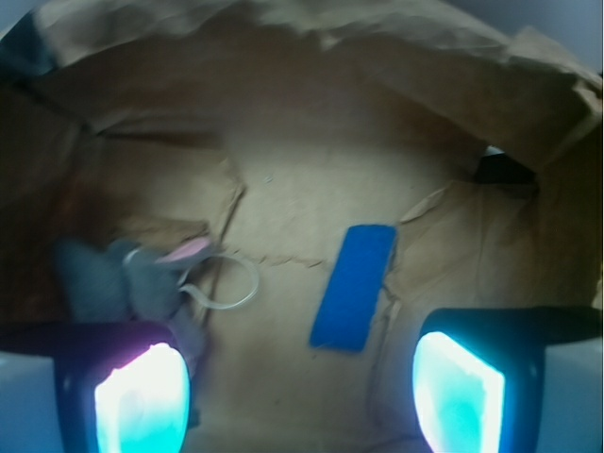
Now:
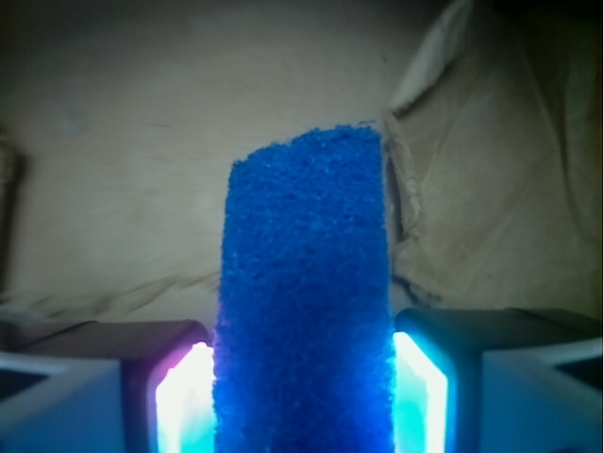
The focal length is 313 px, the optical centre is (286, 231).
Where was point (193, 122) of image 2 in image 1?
[318, 194]
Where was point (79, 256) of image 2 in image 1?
[256, 238]
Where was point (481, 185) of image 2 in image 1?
[434, 257]
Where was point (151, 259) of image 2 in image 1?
[286, 247]
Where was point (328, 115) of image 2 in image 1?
[377, 207]
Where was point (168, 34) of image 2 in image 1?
[316, 150]
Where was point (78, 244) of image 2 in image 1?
[256, 233]
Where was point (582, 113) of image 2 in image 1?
[496, 238]
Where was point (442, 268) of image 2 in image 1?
[405, 286]
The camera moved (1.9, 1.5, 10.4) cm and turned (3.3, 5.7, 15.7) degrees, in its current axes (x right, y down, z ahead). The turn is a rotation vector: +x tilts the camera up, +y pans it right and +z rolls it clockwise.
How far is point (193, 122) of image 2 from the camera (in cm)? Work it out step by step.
Same point in image 1: (318, 194)
Lens distortion: small
With the camera's turn undone = (318, 194) rotated by (-3.3, -5.7, -15.7) degrees = (278, 209)
Disparity in y = 209 - 122 = 87 px
Pixels from centre = 209 - 231 = -22 px
Depth = (focal length × move down - pixels from centre × move ahead) / disparity = (313 × 1.5 - (-22) × 10.4) / 87 = (469.5 - (-228.8)) / 87 = 698.3 / 87 = 8.0 cm
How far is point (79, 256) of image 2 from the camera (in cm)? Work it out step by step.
Same point in image 1: (256, 238)
Lens distortion: too large to triangulate
Estimated depth ≈ 7.6 cm
